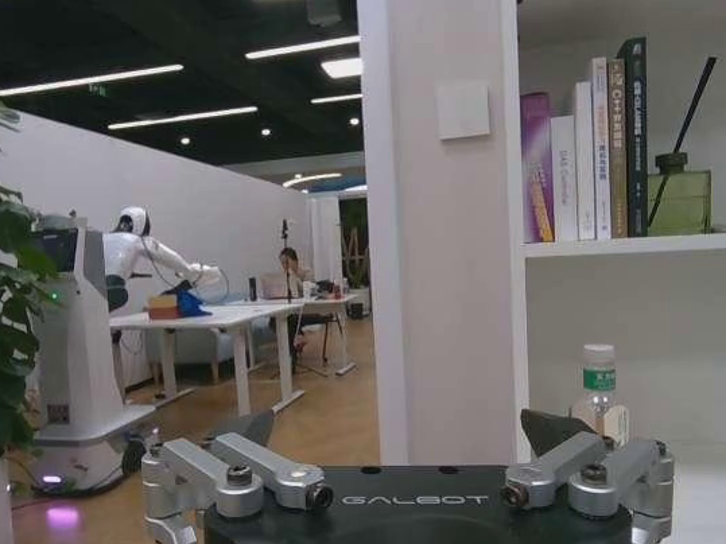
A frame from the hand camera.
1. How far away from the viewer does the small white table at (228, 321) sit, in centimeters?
Approx. 318.2 centimeters
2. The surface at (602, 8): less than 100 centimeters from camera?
Yes
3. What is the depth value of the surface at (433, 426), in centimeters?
Approx. 98.2 centimeters
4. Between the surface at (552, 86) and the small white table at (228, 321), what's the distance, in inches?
Approx. 103.2 inches
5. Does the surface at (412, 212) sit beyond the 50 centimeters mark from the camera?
Yes
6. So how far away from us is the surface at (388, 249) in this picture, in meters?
Approx. 0.976 meters
